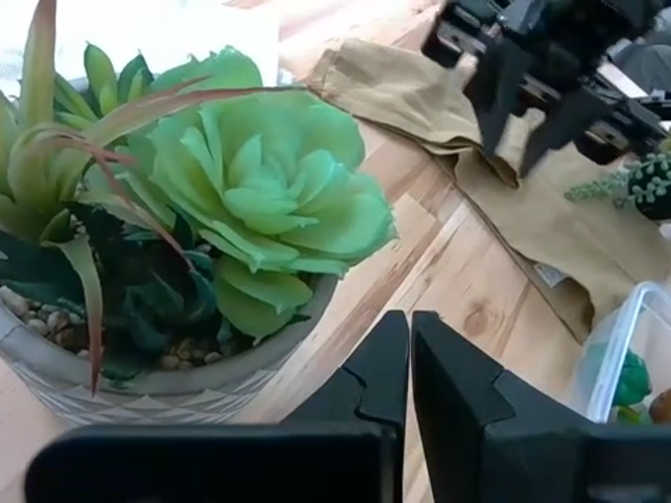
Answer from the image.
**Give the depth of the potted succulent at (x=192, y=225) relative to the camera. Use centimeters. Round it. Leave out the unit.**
13

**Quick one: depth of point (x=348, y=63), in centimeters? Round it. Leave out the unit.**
44

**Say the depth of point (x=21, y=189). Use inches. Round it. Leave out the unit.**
5

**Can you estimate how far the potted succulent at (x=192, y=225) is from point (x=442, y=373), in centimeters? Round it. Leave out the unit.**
8

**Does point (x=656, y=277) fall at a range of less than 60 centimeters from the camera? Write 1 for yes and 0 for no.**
1

